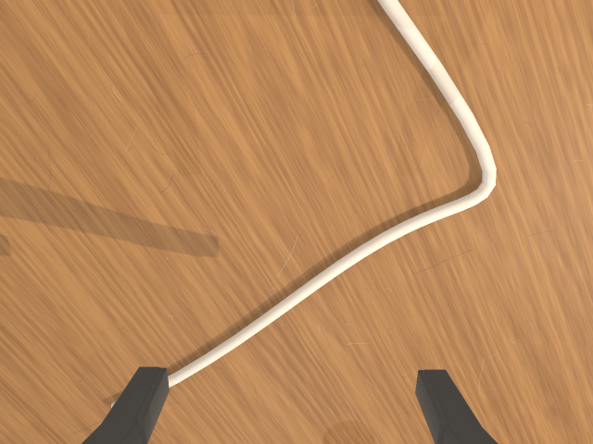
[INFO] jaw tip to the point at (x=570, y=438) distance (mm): 229
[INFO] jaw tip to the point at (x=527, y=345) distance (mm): 163
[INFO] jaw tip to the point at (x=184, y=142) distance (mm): 118
